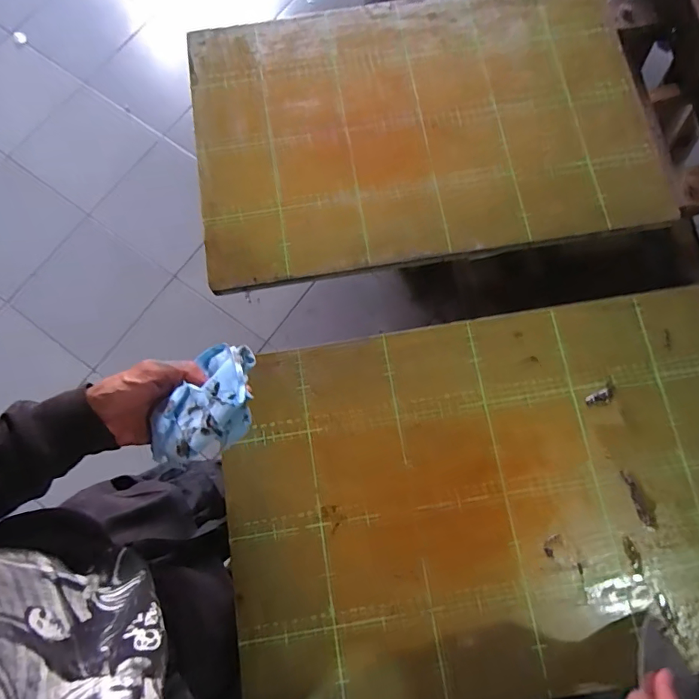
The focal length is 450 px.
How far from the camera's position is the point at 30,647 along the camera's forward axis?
0.885 feet

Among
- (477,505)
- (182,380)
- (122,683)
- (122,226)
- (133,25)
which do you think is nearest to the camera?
(122,683)

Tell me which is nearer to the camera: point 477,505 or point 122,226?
point 477,505

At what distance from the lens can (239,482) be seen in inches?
19.21

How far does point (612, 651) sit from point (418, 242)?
47.8cm

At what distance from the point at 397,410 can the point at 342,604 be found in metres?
0.21

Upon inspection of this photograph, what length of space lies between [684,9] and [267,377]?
2.793 ft

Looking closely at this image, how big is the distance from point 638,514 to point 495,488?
16.7 centimetres

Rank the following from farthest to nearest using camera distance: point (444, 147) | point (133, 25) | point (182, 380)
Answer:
point (133, 25), point (444, 147), point (182, 380)

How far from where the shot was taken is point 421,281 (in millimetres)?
1411

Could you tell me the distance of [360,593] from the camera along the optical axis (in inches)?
18.14

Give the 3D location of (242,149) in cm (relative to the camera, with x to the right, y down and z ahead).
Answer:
(-13.5, -25.2, 57.8)

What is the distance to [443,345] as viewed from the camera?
1.667 ft

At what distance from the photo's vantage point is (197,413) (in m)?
0.40

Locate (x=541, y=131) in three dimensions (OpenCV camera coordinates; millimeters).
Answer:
(251, -284, 586)

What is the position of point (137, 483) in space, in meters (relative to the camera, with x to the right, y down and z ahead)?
(-0.261, 0.166, 0.563)

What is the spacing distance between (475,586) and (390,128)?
552 millimetres

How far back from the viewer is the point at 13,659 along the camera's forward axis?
0.25 m

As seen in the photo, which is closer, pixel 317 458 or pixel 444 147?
pixel 317 458

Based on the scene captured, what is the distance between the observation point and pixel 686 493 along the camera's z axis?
1.625 feet

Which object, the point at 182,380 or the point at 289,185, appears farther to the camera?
the point at 289,185

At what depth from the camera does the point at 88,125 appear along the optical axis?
1.60 m

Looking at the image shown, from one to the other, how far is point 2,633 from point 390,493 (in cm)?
32.7
